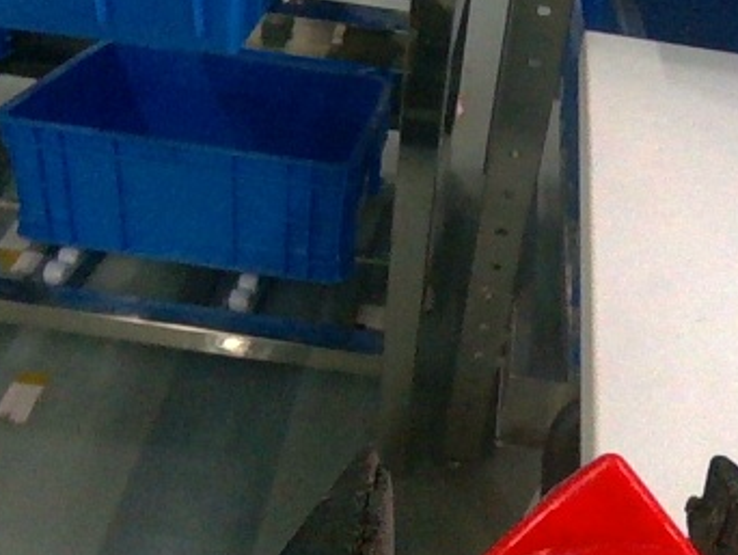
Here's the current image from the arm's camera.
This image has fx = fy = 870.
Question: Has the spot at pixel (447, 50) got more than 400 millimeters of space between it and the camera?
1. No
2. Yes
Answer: 2

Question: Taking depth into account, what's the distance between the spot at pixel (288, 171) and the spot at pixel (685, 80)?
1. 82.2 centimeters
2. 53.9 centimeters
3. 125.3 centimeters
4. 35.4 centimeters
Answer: 2

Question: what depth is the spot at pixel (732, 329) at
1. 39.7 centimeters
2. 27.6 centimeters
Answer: 1

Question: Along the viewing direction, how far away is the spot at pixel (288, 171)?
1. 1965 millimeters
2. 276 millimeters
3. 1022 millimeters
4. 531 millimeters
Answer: 3

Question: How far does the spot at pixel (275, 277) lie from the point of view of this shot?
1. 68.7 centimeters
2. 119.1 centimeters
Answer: 2

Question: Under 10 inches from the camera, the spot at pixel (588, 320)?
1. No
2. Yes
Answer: 1

